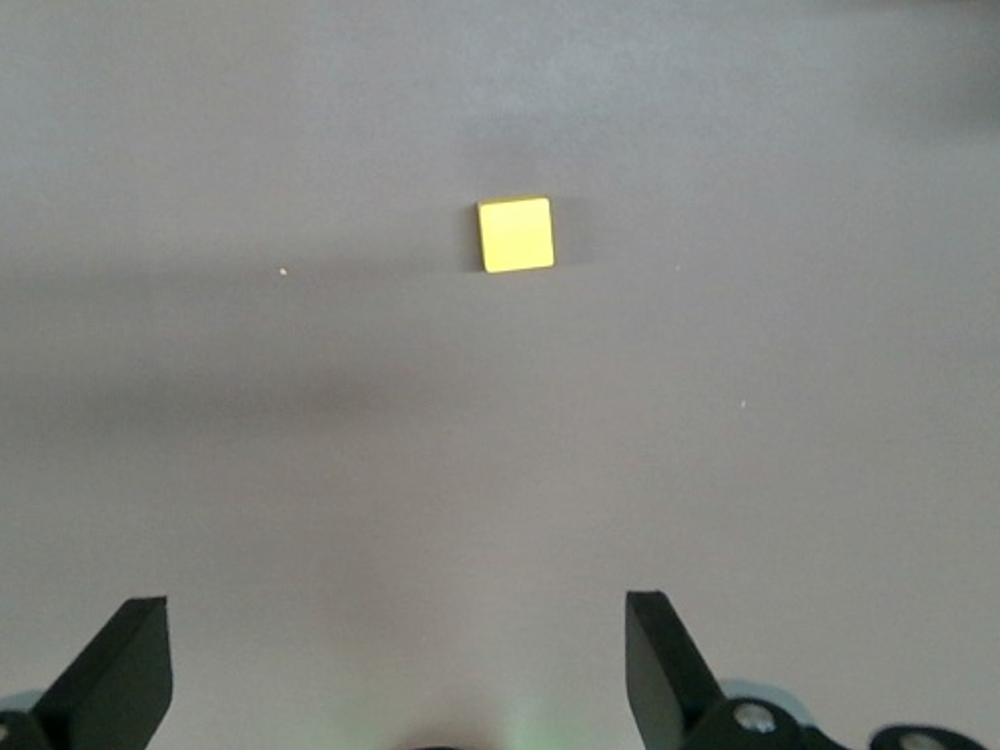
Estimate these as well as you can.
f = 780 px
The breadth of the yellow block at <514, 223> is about 2 inches.
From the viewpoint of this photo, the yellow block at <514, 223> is 22 inches away.
